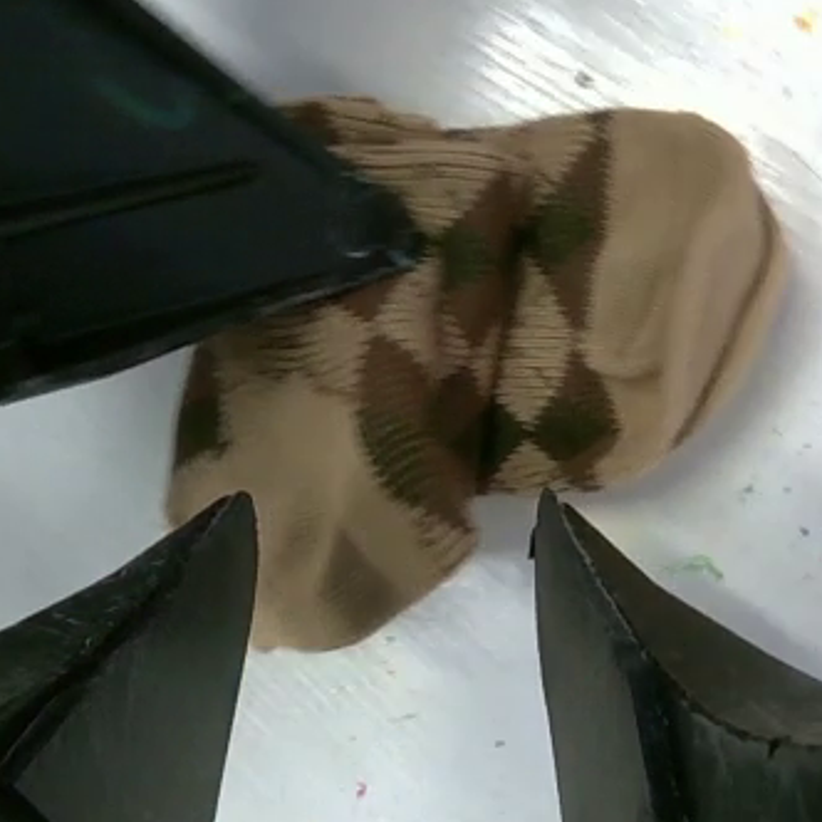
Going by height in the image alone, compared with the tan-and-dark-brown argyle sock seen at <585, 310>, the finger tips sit lower.
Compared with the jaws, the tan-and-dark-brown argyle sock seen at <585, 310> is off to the right.
